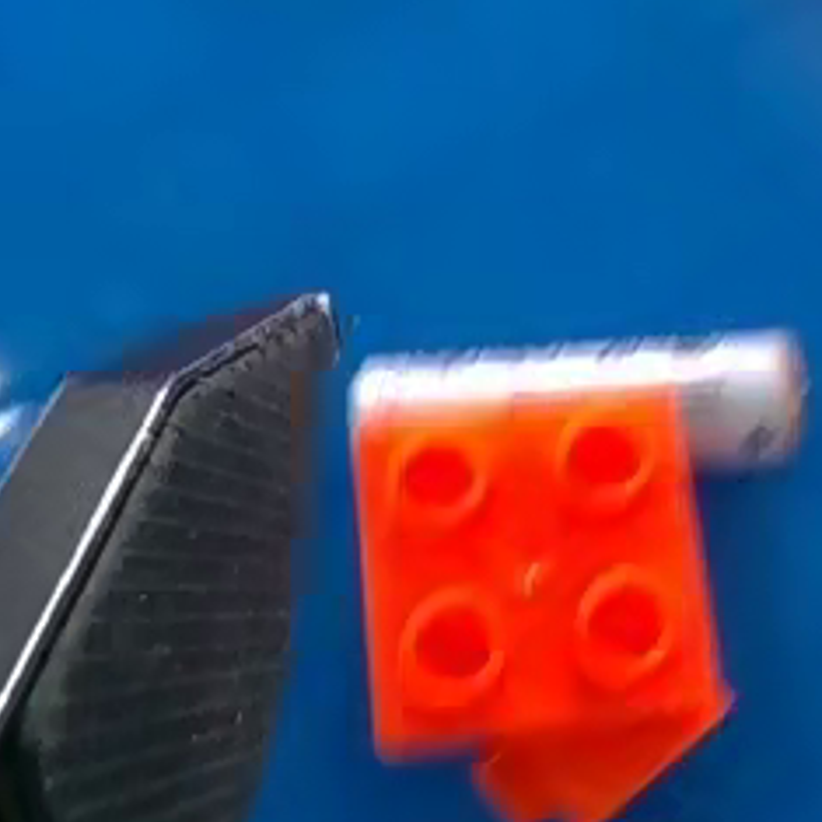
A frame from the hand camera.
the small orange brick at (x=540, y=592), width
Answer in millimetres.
31 mm
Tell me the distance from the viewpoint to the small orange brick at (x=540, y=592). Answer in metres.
0.127 m
